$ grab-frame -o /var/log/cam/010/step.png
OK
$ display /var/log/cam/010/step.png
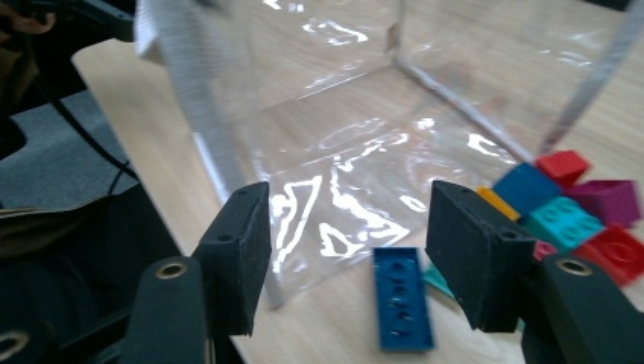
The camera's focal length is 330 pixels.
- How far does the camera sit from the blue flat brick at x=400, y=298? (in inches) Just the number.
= 8.2
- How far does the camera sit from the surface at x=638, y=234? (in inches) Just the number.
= 9.2
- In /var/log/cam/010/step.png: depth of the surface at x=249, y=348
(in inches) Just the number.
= 7.9
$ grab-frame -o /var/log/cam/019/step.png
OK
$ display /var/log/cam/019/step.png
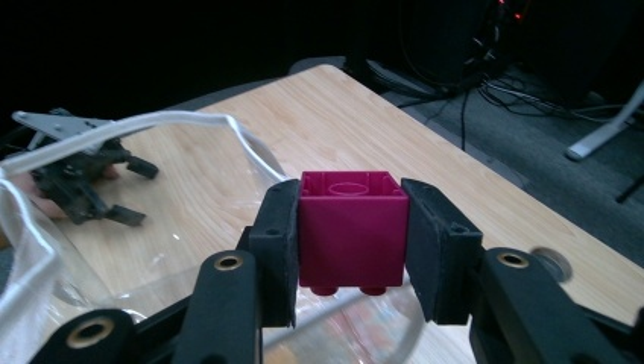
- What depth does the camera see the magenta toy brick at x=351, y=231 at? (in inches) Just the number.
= 3.7
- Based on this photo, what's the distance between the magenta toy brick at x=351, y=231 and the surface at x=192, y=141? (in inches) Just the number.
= 19.7
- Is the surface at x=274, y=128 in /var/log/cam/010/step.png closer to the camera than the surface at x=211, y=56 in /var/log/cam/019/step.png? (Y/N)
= Y
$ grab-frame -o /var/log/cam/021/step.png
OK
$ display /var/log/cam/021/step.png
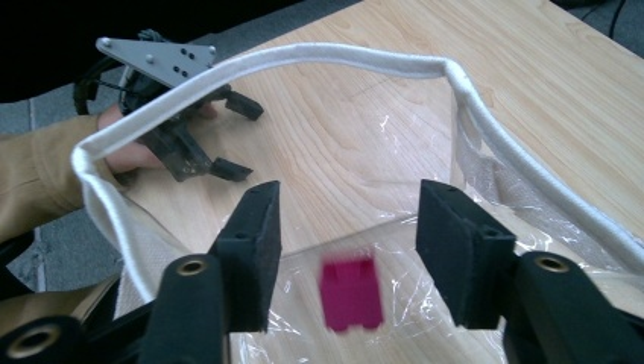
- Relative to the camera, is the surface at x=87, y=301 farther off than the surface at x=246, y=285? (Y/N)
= Y
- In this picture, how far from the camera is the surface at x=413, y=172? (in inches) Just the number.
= 13.2
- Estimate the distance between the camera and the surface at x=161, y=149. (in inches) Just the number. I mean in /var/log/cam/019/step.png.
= 20.6
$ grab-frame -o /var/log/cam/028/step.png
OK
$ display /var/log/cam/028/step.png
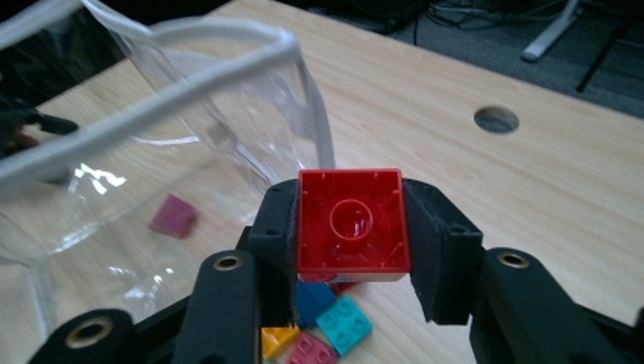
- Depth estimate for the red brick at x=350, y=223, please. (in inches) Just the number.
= 3.9
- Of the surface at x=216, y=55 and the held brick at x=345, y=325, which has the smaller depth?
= held brick at x=345, y=325
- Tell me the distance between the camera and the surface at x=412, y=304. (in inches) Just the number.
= 10.6
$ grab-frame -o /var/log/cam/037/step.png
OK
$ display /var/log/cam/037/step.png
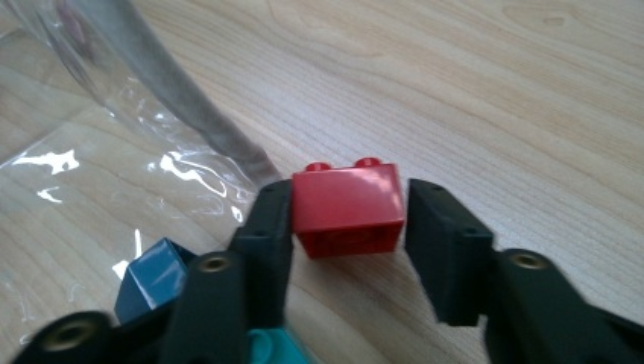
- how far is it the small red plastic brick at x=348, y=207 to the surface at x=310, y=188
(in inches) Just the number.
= 0.5
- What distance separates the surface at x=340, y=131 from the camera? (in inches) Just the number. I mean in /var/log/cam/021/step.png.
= 14.6
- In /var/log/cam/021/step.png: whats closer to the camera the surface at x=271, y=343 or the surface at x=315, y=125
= surface at x=271, y=343
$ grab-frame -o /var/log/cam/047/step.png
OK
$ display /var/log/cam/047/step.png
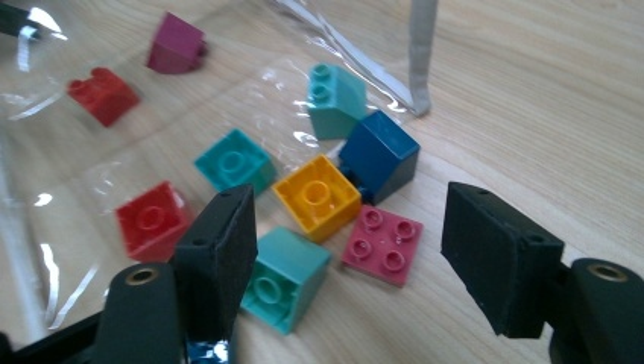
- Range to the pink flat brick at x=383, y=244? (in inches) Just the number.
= 6.2
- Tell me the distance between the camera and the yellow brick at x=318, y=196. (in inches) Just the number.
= 6.6
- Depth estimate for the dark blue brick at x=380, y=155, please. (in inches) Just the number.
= 6.3
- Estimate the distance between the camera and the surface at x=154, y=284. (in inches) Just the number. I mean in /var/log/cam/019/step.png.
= 14.7
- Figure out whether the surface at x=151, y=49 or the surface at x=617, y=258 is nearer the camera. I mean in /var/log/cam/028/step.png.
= surface at x=151, y=49
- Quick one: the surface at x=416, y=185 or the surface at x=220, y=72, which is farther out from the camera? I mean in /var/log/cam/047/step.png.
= surface at x=220, y=72
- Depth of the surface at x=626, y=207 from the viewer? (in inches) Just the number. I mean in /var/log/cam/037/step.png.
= 4.5
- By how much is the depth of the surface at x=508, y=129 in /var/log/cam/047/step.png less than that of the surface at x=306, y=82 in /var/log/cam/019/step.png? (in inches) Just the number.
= 18.5
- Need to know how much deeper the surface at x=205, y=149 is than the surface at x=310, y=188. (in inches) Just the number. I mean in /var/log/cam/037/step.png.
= 2.1
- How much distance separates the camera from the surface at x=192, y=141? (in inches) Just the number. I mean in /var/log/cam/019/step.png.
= 21.2
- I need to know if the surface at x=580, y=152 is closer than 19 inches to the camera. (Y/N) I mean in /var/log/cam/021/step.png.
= Y
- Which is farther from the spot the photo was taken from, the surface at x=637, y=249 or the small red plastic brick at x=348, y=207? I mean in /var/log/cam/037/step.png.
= surface at x=637, y=249
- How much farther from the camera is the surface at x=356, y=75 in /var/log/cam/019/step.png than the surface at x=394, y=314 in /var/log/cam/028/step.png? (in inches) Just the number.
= 57.5
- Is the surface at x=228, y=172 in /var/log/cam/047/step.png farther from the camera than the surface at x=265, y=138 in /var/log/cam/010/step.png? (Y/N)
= N
